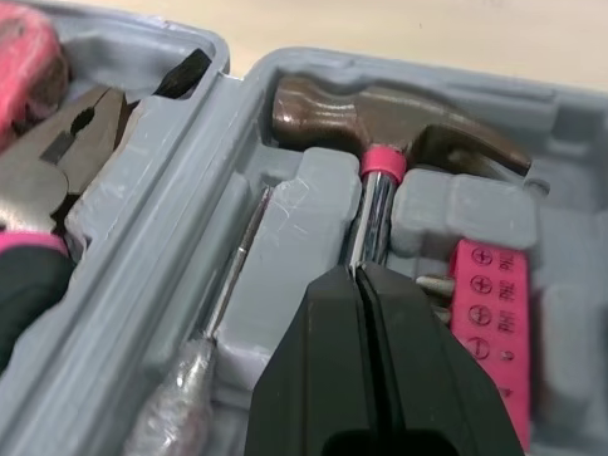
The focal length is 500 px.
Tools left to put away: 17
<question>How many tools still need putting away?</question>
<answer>17 tools</answer>
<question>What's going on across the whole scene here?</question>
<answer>A grey plastic tool case lies open on a light wood-coloured surface, with tools set into its moulded slots. A hammer, a clear-handled screwdriver and a pink bit holder are on the right, while pliers and a pink item sit on the left. A dark gripper reaches in from the bottom, over the hammer's handle.</answer>
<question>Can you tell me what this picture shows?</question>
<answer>It shows an open grey tool case holding a hammer, pliers, a clear-handled screwdriver and a pink bit holder, with a dark gripper reaching in.</answer>
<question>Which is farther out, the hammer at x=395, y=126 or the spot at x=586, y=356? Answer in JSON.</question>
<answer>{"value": "hammer at x=395, y=126"}</answer>
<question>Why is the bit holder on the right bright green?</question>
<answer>It isn't green; it's pink.</answer>
